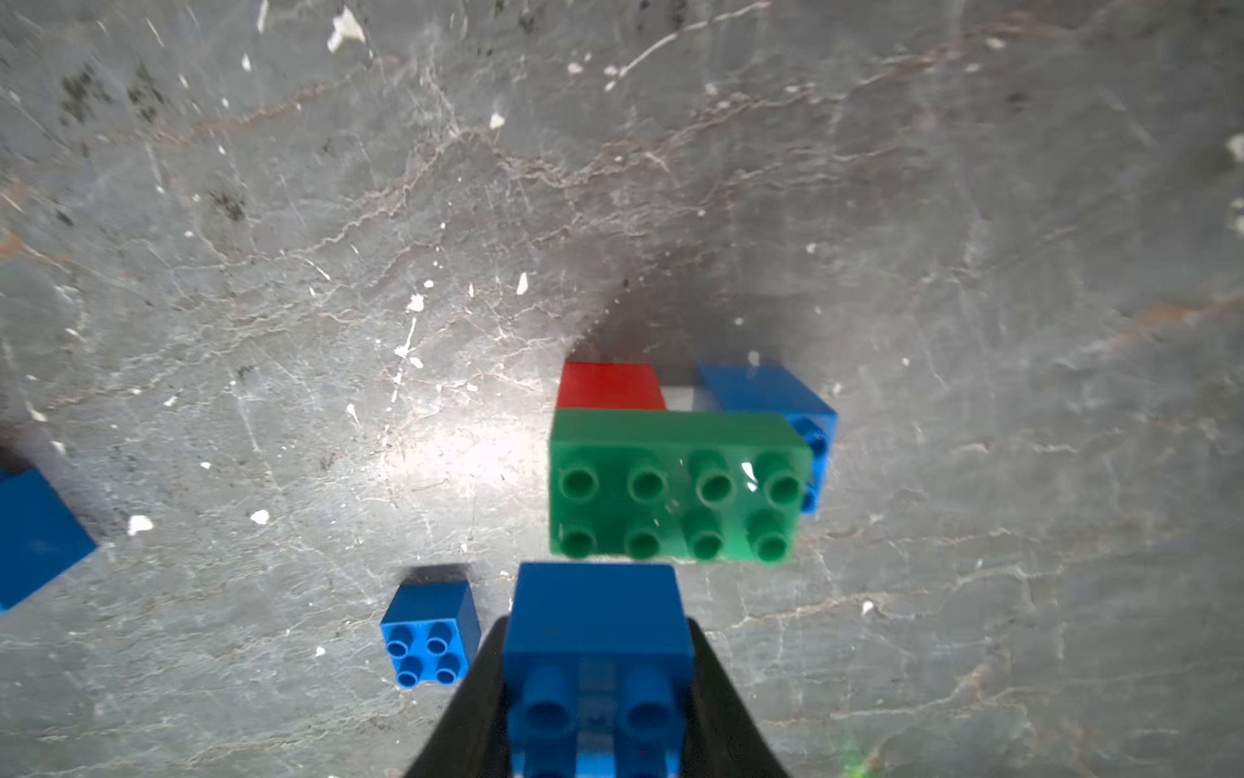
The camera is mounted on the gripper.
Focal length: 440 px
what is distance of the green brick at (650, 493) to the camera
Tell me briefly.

About 10.3cm from the camera.

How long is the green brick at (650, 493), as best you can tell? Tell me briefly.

6.0cm or so.

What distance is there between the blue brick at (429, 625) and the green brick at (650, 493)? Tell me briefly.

Just about 12.7cm.

